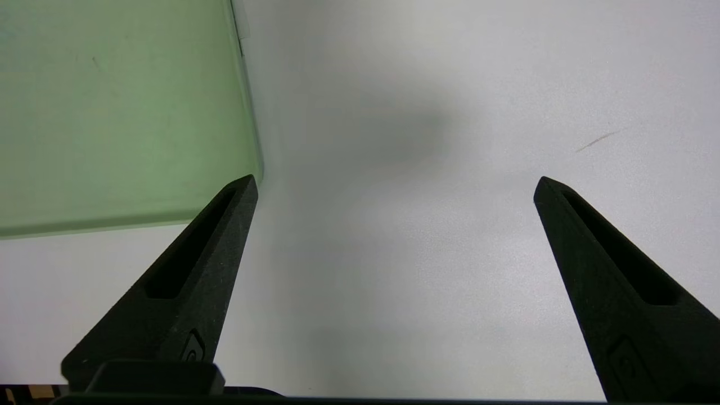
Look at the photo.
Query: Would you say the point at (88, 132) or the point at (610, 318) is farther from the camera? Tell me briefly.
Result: The point at (88, 132) sits farther back.
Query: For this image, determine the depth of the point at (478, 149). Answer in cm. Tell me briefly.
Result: About 21.7 cm.
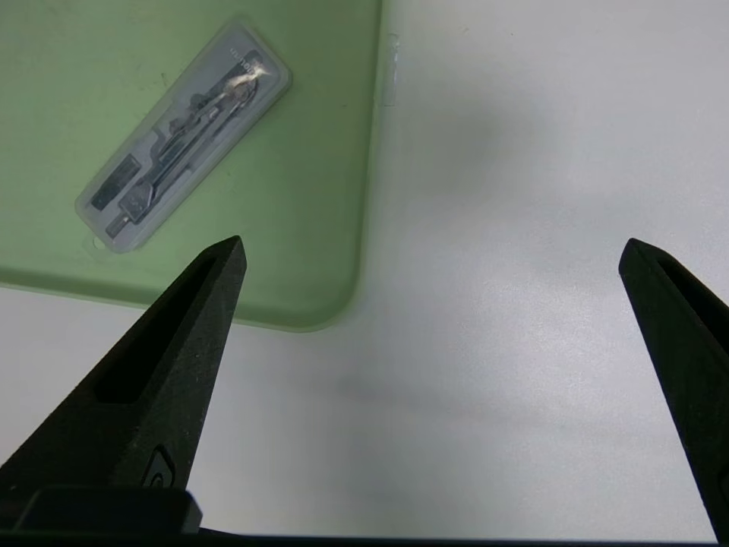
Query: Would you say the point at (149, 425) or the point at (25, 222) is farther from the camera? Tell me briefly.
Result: The point at (25, 222) sits farther back.
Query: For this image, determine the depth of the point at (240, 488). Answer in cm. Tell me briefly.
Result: About 28.8 cm.
